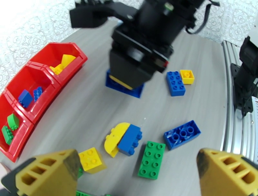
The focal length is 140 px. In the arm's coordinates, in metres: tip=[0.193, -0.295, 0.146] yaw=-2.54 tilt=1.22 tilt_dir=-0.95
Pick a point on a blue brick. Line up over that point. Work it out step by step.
Blue brick: pixel (182, 134)
Where the gripper would land: (140, 178)
Offset right in the picture ≈ 0.078 m
Offset up in the picture ≈ 0.074 m
Picture right, in the arm's axes = (cos(yaw), sin(yaw)) = (cos(-2.54), sin(-2.54)) = (-0.824, -0.566)
Picture up, in the arm's axes = (-sin(yaw), cos(yaw)) = (0.566, -0.824)
Move = offset right × picture right + offset up × picture up = 0.078 × (-0.824, -0.566) + 0.074 × (0.566, -0.824) = (-0.022, -0.105) m
Goal = tip + move = (0.193, -0.295) + (-0.022, -0.105) = (0.171, -0.400) m
Length of the move = √((-0.022)² + (-0.105)²) = 0.107 m
Lined up to begin with (within 0.02 m)? 0.107 ≥ 0.02, so no
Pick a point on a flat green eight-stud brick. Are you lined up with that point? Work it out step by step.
Flat green eight-stud brick: pixel (151, 159)
Where the gripper would land: (140, 178)
Offset right in the picture ≈ 0.019 m
Offset up in the picture ≈ 0.029 m
Picture right, in the arm's axes = (cos(yaw), sin(yaw)) = (cos(-2.54), sin(-2.54)) = (-0.824, -0.566)
Picture up, in the arm's axes = (-sin(yaw), cos(yaw)) = (0.566, -0.824)
Move = offset right × picture right + offset up × picture up = 0.019 × (-0.824, -0.566) + 0.029 × (0.566, -0.824) = (0.001, -0.035) m
Goal = tip + move = (0.193, -0.295) + (0.001, -0.035) = (0.194, -0.330) m
Length of the move = √(0.001² + (-0.035)²) = 0.035 m
Lined up (within 0.02 m)? 0.035 ≥ 0.02, so no
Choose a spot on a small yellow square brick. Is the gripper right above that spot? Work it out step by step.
Small yellow square brick: pixel (92, 159)
Where the gripper would land: (140, 178)
Offset right in the picture ≈ -0.072 m
Offset up in the picture ≈ 0.022 m
Picture right, in the arm's axes = (cos(yaw), sin(yaw)) = (cos(-2.54), sin(-2.54)) = (-0.824, -0.566)
Picture up, in the arm's axes = (-sin(yaw), cos(yaw)) = (0.566, -0.824)
Move = offset right × picture right + offset up × picture up = -0.072 × (-0.824, -0.566) + 0.022 × (0.566, -0.824) = (0.072, 0.023) m
Goal = tip + move = (0.193, -0.295) + (0.072, 0.023) = (0.265, -0.272) m
Length of the move = √(0.072² + 0.023²) = 0.076 m
Lined up (within 0.02 m)? 0.076 ≥ 0.02, so no
